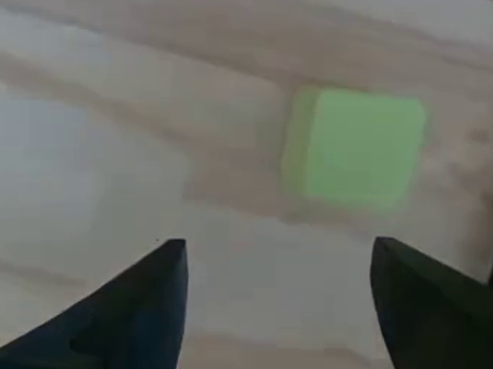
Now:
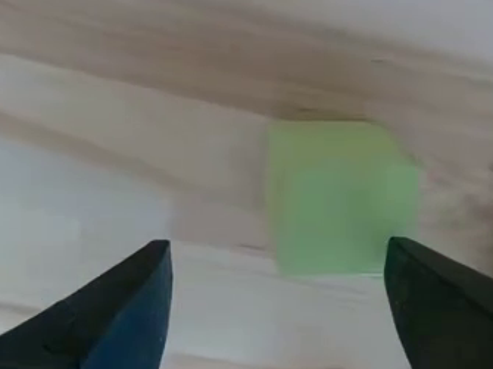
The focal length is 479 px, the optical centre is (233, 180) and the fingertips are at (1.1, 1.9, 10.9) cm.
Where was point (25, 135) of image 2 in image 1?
[64, 96]
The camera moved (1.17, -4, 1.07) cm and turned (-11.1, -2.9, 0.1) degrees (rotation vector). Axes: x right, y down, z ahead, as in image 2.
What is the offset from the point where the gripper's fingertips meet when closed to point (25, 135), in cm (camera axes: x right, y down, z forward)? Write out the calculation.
Match in image 1: (64, 96)
Lens distortion: small
With the camera's turn undone = (64, 96) rotated by (11.1, 2.9, -0.1) degrees = (82, -2)
Disparity in y = -2 - 135 = -137 px
Pixels from centre = -2 - 180 = -182 px
Depth = (focal length * move down - pixels from centre * move ahead) / disparity = (479 * (-4) - (-182) * 1.07) / (-137) = (-1916 - (-194.74)) / (-137) = -1721.26 / (-137) = 12.6 cm
Right of the camera = (x - centre x) * depth / focal length = (25 - 233) * 12.6 / 479 = -5.5 cm
Down from the camera = (y - centre y) * depth / focal length = (135 - 180) * 12.6 / 479 = -1.2 cm
From the fingertips = (right, down, depth) - fingertips = (-5.5, -1.2, 12.6) - (1.1, 1.9, 10.9) = (-6.6, -3.1, 1.7) cm
Between the fingers? no
